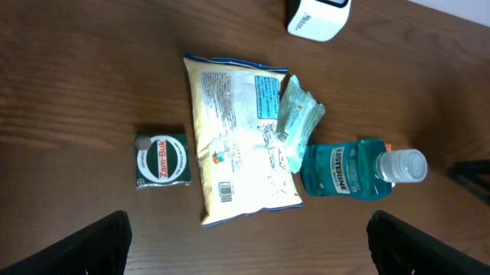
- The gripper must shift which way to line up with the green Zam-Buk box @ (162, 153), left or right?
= left
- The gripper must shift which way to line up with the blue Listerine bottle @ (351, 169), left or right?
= right
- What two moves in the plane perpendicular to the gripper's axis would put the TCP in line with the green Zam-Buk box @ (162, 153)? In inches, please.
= 3.9 left, 2.9 down
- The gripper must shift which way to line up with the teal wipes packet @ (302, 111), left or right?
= right
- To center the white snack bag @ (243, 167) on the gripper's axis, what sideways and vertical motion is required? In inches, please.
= 0.2 left, 3.8 down
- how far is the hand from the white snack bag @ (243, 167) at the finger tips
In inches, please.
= 8.3
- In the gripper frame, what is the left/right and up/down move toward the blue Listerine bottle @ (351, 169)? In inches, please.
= 4.8 right, 3.5 down
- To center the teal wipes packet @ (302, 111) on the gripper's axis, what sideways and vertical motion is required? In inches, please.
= 3.1 right, 2.1 down
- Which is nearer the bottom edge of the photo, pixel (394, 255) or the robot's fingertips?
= pixel (394, 255)
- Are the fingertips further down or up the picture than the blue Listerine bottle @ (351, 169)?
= down
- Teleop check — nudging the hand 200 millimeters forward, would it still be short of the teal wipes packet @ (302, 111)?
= yes
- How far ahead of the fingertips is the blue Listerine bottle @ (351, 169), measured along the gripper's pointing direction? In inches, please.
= 6.9
